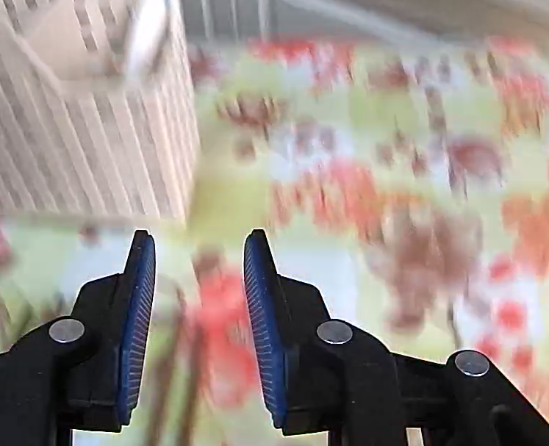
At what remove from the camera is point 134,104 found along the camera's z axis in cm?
20.2

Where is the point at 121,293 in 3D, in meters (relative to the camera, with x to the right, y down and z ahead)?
(-0.031, 0.016, 0.091)

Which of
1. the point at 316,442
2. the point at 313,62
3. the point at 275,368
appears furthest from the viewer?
the point at 313,62

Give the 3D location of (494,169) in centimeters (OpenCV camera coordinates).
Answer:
(16.5, -3.2, 31.0)

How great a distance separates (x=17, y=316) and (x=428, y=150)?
0.301 meters

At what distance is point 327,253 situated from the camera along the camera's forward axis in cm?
26.9

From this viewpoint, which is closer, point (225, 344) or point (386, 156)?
point (225, 344)

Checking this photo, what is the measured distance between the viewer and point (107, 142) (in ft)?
0.728

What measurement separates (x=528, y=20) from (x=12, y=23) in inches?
18.53

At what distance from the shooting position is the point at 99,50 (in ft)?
0.836

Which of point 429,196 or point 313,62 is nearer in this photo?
point 429,196

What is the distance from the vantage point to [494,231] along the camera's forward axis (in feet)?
0.901

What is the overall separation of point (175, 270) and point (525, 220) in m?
0.231

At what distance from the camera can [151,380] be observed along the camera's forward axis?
218 millimetres

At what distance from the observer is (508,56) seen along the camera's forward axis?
40.9cm

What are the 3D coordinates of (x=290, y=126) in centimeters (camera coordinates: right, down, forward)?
(1.3, -7.3, 34.5)

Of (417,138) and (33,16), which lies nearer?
(33,16)

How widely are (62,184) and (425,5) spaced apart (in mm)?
444

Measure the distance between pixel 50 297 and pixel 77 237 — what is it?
0.156 feet

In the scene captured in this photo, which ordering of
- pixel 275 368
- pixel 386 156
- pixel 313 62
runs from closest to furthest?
pixel 275 368, pixel 386 156, pixel 313 62

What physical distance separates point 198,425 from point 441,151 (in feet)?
0.813

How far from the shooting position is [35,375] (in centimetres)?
6.4

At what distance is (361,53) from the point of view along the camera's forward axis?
0.416m
